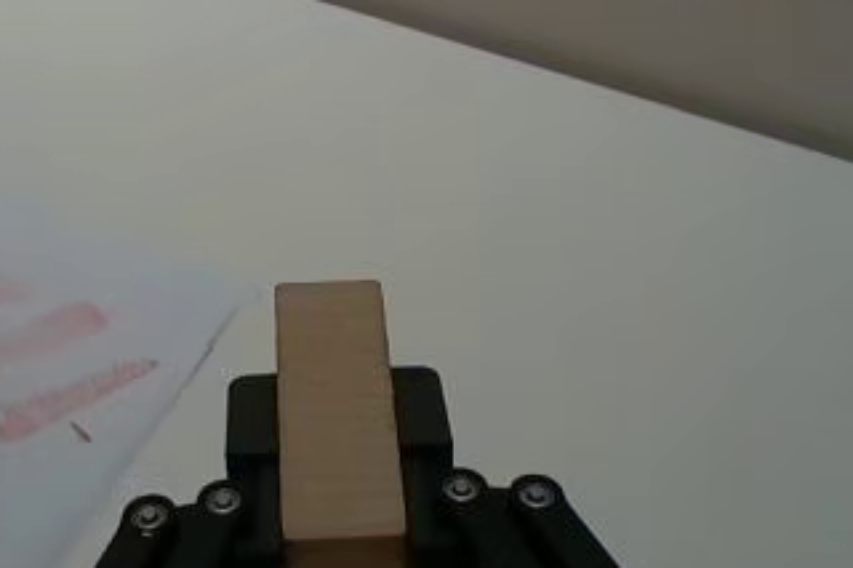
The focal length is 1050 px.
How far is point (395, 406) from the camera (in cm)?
15.4
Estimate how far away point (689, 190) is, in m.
0.327
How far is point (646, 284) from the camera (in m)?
0.297
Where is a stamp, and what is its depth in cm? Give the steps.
Location: (337, 438)
Edges: (279, 454), (399, 447)
Span in the image = sqrt((399 - 279)^2 + (454 - 447)^2) = 120 px
Physical span: about 1.7 cm
Depth = focal length * physical span / span in the image = 1050 * 1.7 / 120 = 14.9 cm
